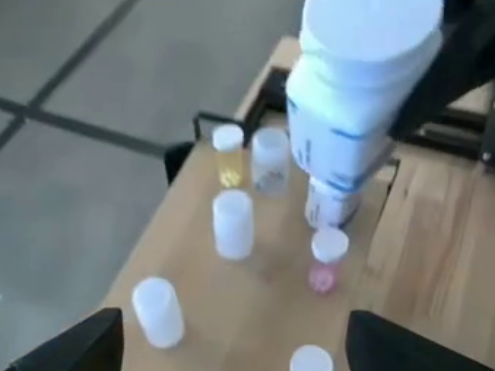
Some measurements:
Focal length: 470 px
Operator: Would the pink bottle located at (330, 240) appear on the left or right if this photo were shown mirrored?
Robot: left
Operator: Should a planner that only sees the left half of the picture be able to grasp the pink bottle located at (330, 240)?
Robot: no
